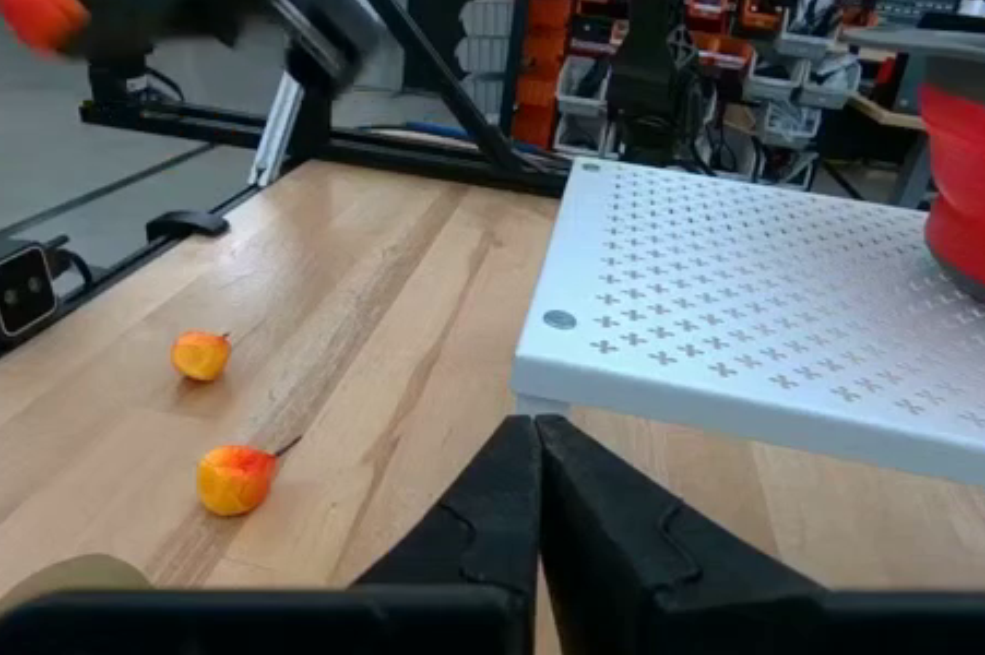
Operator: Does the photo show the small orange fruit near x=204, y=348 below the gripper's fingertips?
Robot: no
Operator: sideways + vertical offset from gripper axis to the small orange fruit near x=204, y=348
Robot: 15.2 centimetres to the left; 9.2 centimetres down
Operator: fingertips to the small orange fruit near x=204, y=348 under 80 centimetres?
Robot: yes
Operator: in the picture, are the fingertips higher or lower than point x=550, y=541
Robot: higher
